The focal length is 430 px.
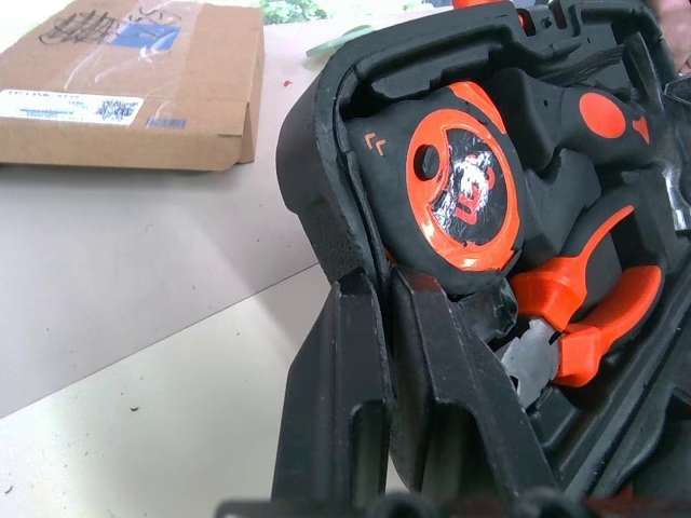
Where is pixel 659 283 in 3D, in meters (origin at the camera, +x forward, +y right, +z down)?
(0.159, 0.118, 0.008)

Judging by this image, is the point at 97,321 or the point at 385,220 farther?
the point at 97,321

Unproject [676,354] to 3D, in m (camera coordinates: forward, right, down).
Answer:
(0.147, 0.115, 0.033)

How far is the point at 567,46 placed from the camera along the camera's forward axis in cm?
14.1

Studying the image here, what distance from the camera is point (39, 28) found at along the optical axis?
8.77 inches

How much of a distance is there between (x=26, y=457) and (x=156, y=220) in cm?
10.1

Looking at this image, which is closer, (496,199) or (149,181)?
(496,199)

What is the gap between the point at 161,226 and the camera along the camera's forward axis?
190 millimetres

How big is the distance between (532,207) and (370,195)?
0.199 ft

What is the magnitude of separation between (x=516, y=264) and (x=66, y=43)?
242 mm

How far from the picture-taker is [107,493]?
12.4 centimetres

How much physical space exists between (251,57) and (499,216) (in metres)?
0.175

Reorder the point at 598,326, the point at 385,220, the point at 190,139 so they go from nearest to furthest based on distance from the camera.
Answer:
the point at 385,220
the point at 598,326
the point at 190,139

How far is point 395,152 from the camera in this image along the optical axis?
10.3 centimetres

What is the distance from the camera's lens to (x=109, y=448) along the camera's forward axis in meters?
0.132

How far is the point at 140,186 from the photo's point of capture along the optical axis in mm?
202

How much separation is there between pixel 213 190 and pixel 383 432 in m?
0.172

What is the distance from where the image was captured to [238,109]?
0.193 metres

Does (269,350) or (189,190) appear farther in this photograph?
(189,190)

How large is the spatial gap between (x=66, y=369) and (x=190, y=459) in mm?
54

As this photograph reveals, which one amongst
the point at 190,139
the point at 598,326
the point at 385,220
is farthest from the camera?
the point at 190,139

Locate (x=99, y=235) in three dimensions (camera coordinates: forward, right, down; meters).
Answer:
(0.181, -0.105, -0.011)

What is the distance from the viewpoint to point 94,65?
0.673 ft
